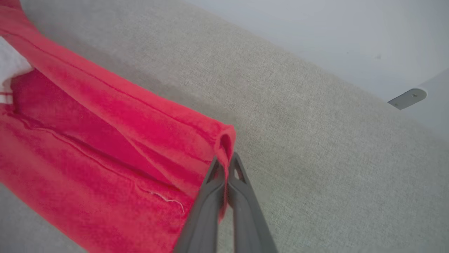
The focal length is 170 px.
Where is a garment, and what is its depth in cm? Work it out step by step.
Position in the image: (108, 149)
Edges: (38, 213), (117, 76)
Size in pixels = sqrt((117 - 38)^2 + (213 - 76)^2) = 158 px
Actual size ≈ 16.2 cm
Distance from the camera = focal length * actual size / size in pixels = 170 * 16.2 / 158 = 17.4 cm
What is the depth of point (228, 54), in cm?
24.8
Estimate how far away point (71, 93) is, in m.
0.20
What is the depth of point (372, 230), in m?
0.18
